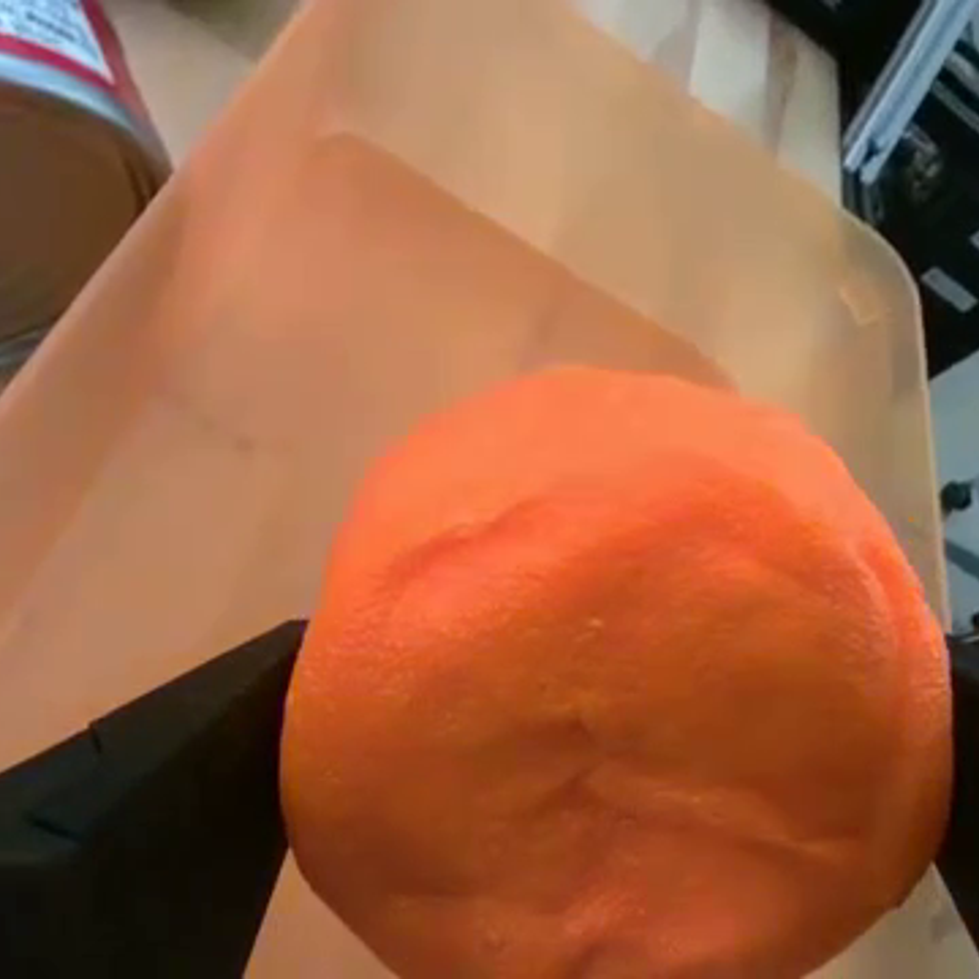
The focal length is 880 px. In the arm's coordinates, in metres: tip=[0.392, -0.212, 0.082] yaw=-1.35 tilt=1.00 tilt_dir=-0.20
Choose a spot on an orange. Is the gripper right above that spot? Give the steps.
Orange: at (613, 683)
Going straight down, the gripper lands at: (605, 650)
Offset right in the image: about -0.018 m
Offset up in the image: about -0.014 m
Image right, in the arm's axes = (cos(yaw), sin(yaw)) = (cos(-1.35), sin(-1.35)) = (0.219, -0.976)
Image up, in the arm's axes = (-sin(yaw), cos(yaw)) = (0.976, 0.219)
Move = offset right * image right + offset up * image up = -0.018 * (0.219, -0.976) + (-0.014) * (0.976, 0.219) = (-0.018, 0.015) m
New position = tip + move = (0.392, -0.212) + (-0.018, 0.015) = (0.374, -0.197) m
Length of the move = sqrt((-0.018)^2 + 0.015^2) = 0.023 m
Lined up (within 0.02 m)? 0.023 >= 0.02, so no
